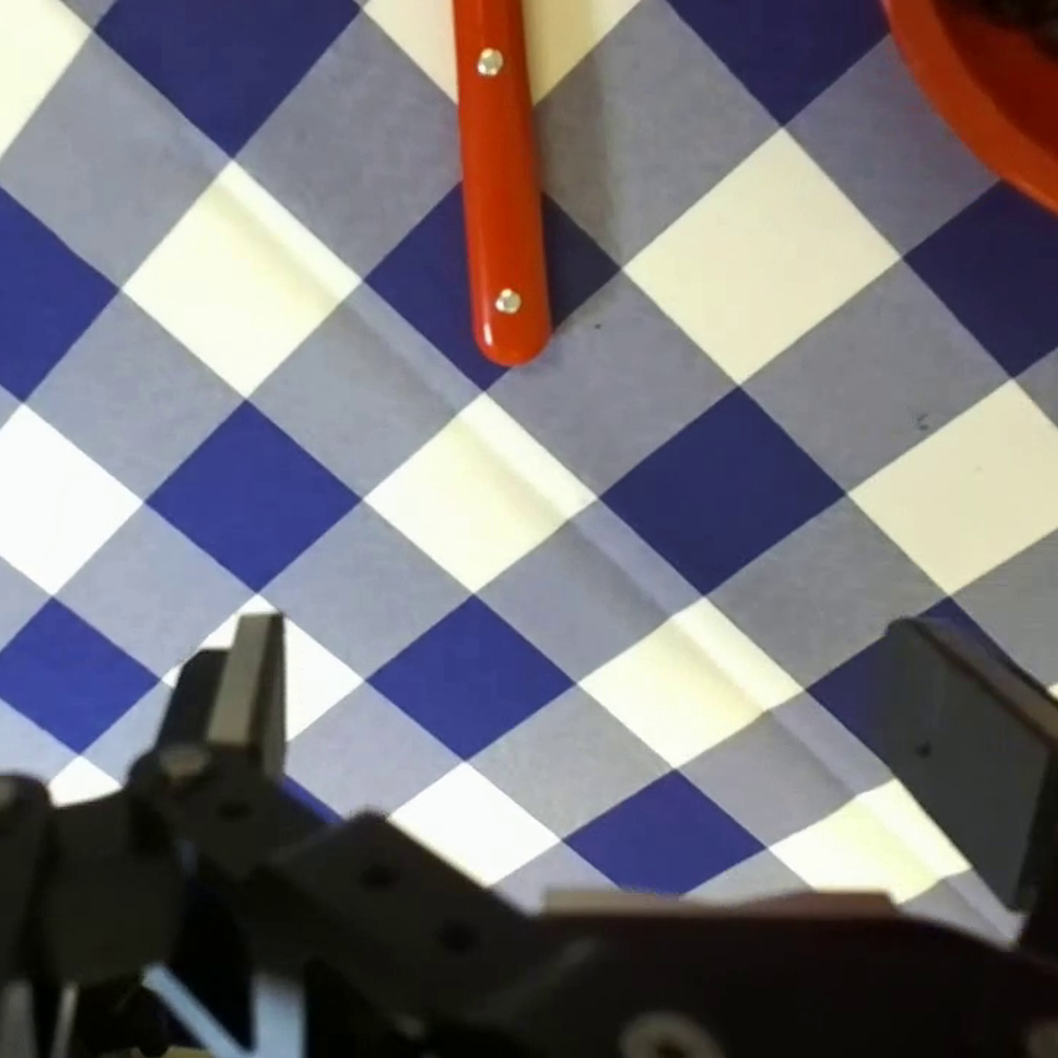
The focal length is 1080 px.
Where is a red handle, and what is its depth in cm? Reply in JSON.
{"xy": [500, 78], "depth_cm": 23.1}
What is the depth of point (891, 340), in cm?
25.4
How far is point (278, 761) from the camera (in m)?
0.129
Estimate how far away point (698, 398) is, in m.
0.266
